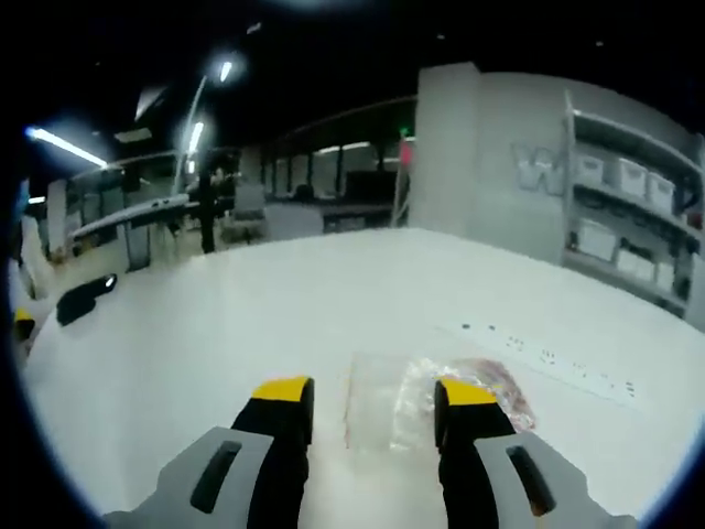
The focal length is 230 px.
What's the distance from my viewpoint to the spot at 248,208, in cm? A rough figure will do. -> ~274 centimetres
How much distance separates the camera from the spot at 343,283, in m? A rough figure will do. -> ~0.34 metres
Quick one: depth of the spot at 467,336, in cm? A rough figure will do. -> ~23 centimetres
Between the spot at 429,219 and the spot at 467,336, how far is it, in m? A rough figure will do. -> ~2.42 metres
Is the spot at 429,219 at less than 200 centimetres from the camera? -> no
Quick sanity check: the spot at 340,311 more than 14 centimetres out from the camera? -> yes
